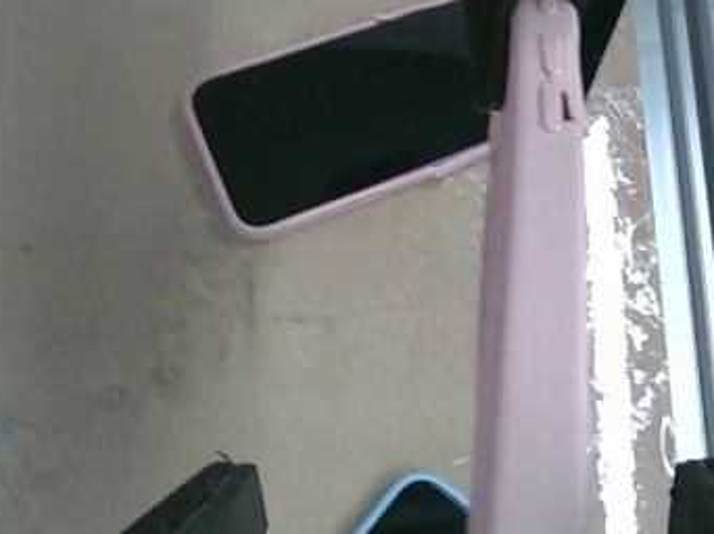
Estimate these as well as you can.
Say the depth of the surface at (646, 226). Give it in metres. I'd say 0.358 m.
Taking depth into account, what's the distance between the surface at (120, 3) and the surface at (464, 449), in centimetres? Estimated: 24.2 cm.
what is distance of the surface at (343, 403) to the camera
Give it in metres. Depth: 0.331 m.
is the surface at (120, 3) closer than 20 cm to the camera Nope.
